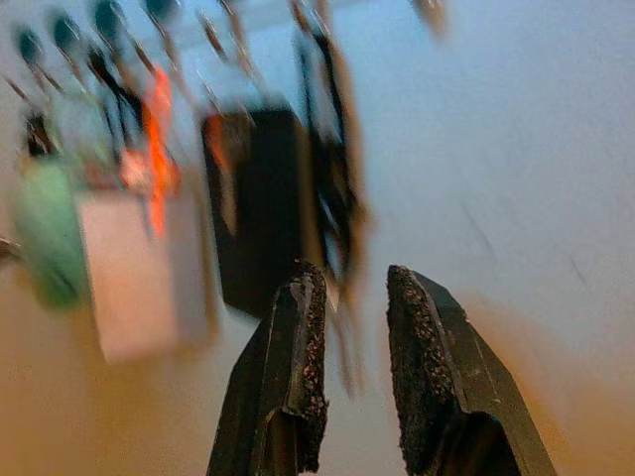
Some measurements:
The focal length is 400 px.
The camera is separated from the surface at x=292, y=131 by 0.153 m.
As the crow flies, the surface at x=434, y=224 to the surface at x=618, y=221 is 0.052 m.
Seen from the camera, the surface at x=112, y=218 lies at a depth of 0.181 m.
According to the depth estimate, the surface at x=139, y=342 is 0.197 m from the camera.
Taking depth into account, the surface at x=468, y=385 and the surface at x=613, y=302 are 0.079 m apart.
